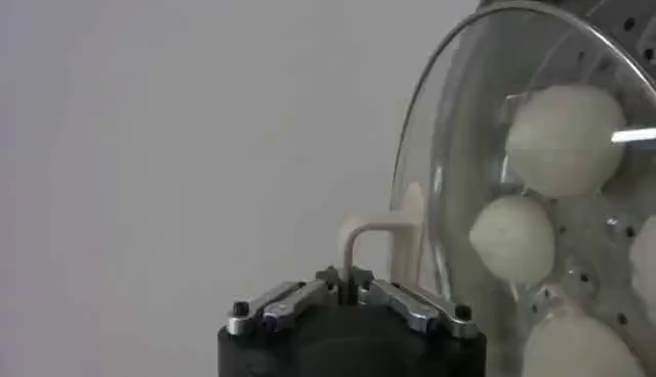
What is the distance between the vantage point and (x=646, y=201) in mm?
186

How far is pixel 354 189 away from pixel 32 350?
54.3cm

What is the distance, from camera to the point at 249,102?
1.587ft

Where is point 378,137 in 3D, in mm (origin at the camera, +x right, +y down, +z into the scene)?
(79, -76, 503)

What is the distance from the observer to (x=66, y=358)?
51.4cm

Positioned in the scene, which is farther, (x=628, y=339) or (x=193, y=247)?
(x=193, y=247)

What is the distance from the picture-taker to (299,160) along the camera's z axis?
0.500m

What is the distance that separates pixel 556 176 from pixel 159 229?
1.614 ft

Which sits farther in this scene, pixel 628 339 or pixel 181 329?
pixel 181 329

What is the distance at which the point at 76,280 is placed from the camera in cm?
49.8

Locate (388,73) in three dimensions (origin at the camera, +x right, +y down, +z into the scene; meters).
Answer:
(0.092, -0.169, 0.492)

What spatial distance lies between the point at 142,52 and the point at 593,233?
540 millimetres

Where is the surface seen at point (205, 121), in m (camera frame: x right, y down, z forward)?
(-0.172, -0.097, 0.482)

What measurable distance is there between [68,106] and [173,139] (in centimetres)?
14.8

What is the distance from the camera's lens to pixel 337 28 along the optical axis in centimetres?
47.9

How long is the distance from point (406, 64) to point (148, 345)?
1.907 ft

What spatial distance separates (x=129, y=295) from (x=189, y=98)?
308 millimetres

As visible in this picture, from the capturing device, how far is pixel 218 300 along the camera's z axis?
1.703ft

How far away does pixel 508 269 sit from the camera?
0.268m

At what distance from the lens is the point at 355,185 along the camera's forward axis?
1.673 feet
